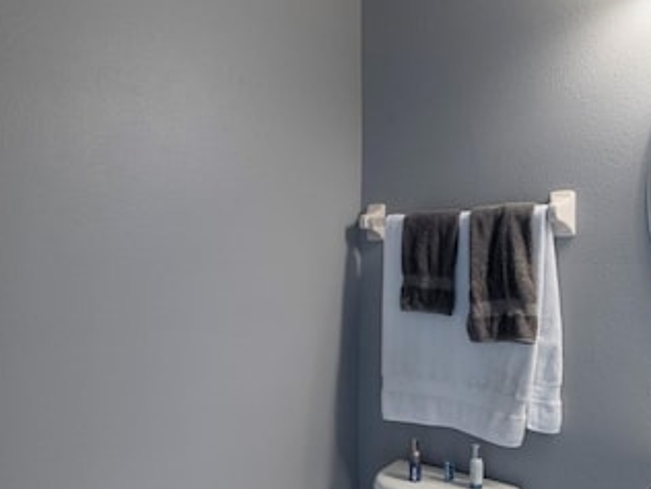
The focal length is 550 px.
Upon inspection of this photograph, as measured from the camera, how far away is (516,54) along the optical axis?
1429mm

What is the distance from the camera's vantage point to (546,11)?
1.37 metres

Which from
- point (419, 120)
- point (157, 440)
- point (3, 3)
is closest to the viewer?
point (3, 3)

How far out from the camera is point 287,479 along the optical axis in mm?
1568

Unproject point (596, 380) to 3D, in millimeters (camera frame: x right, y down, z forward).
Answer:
(680, 339, 1264)

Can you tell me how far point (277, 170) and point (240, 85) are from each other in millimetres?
237

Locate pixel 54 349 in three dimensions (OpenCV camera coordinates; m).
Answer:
(-0.50, 0.20, 1.16)

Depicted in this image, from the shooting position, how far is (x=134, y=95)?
4.19 feet

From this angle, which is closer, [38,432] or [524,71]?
[38,432]

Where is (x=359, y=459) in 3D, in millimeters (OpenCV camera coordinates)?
(127, 698, 1780)

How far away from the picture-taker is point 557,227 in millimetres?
1313

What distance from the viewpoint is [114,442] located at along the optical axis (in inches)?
48.8

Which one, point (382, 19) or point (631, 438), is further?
point (382, 19)

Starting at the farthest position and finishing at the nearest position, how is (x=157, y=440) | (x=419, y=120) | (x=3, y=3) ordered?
(x=419, y=120)
(x=157, y=440)
(x=3, y=3)

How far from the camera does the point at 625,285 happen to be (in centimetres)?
122

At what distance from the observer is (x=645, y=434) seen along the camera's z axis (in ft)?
3.87

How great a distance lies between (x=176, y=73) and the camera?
134 centimetres

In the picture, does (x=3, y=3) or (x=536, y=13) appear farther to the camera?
(x=536, y=13)

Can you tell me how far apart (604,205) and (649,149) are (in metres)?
0.17

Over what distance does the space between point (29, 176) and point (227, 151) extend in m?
0.44

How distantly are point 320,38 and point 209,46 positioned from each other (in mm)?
405

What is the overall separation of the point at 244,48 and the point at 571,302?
1070 mm

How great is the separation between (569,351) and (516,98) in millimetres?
693
